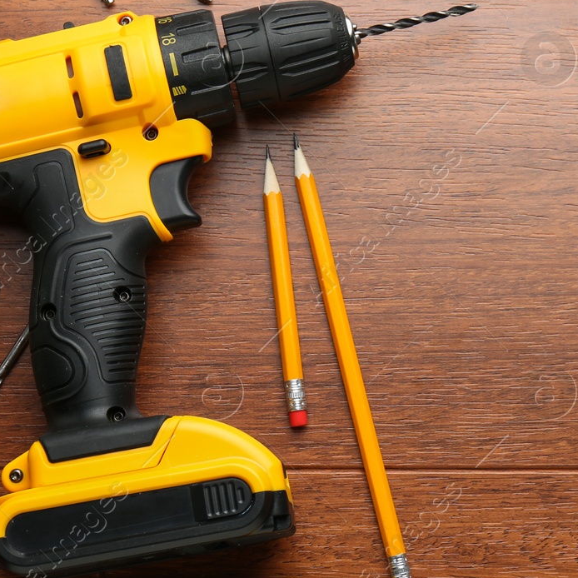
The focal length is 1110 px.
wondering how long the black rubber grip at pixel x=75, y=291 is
Probably 0.108 metres.

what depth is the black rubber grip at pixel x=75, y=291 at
Looks like 0.423 metres.

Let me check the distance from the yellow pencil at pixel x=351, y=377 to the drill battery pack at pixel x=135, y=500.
About 0.100 metres apart.

